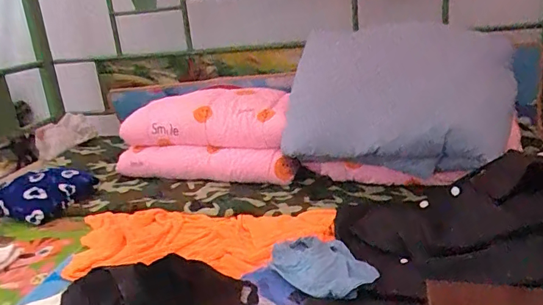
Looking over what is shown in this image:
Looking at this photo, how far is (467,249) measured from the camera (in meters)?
0.920

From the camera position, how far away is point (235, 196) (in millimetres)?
1516

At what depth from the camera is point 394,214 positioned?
131.6 centimetres

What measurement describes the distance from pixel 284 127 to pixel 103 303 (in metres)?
0.867

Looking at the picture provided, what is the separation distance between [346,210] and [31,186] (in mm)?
1078

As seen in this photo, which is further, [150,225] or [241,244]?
[150,225]

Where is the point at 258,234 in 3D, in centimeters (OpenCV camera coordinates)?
(-3.6, 23.4, 129.7)

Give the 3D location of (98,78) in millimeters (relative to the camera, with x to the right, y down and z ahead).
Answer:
(-917, -390, 2409)

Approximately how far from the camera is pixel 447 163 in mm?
1400

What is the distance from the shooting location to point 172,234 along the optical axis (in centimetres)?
132.9

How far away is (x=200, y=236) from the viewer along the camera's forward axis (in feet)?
4.256

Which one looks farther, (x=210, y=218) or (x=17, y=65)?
(x=17, y=65)

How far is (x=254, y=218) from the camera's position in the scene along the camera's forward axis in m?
1.384

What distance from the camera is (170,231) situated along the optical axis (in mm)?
1361

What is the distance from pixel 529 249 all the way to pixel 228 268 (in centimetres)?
68.6

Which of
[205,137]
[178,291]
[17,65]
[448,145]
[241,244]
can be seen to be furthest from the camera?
[17,65]

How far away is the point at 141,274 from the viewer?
965mm

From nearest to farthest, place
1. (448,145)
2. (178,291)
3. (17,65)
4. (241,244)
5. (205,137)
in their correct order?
(178,291)
(241,244)
(448,145)
(205,137)
(17,65)

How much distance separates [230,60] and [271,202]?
94.0 cm

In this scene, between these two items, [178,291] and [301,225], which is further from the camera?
[301,225]

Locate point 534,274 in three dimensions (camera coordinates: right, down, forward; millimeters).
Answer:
(457, 212, 790)

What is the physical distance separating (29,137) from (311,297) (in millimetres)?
1829

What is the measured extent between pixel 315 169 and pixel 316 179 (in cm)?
3.5
